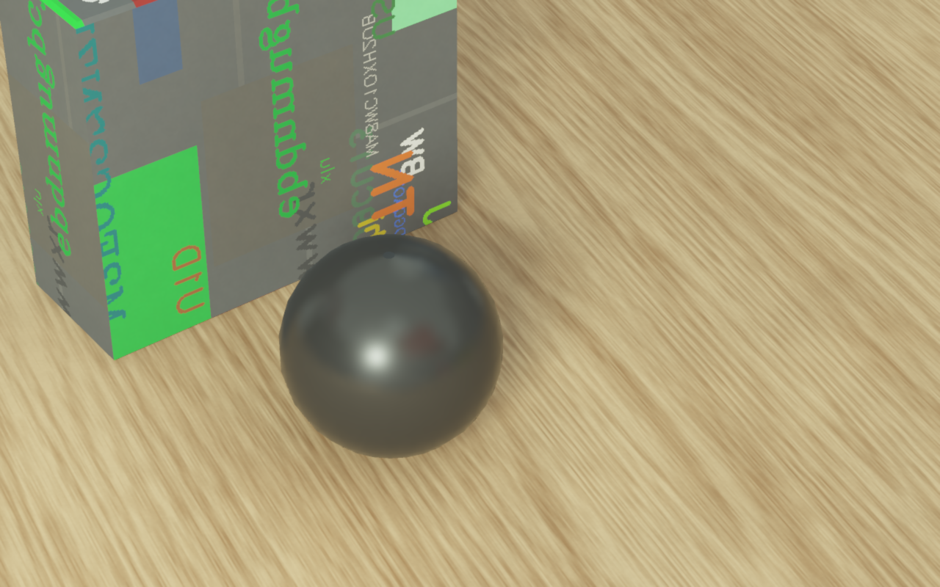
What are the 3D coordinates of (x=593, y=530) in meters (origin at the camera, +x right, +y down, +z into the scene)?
(0.021, 0.041, 0.412)

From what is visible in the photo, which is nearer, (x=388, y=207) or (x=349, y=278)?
(x=349, y=278)

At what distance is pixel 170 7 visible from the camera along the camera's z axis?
1.362ft

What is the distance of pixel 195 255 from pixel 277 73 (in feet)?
0.127

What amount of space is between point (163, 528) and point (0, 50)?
168 millimetres

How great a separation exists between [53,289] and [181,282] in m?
0.029

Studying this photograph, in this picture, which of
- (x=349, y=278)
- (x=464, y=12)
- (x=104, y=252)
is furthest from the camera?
(x=464, y=12)

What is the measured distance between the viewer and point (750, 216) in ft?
1.600

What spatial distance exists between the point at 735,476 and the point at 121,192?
12.2 centimetres

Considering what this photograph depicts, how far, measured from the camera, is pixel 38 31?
1.373 ft

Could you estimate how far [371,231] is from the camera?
1.558ft

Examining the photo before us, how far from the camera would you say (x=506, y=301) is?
18.30 inches

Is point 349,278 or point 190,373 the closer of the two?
point 349,278

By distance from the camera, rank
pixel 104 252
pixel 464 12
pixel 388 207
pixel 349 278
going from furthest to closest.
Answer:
pixel 464 12 → pixel 388 207 → pixel 104 252 → pixel 349 278

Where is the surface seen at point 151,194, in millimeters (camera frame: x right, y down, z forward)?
(-58, -18, 434)

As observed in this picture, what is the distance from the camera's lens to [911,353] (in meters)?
0.452

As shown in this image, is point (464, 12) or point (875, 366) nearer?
point (875, 366)

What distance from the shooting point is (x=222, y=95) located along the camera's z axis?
433 mm

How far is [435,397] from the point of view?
1.330 ft

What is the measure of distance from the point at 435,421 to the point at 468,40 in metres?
0.157

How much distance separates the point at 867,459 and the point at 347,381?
0.097 m

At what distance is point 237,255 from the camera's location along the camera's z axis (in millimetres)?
455

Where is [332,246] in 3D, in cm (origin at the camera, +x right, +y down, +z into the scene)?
(-2.7, -0.9, 47.0)
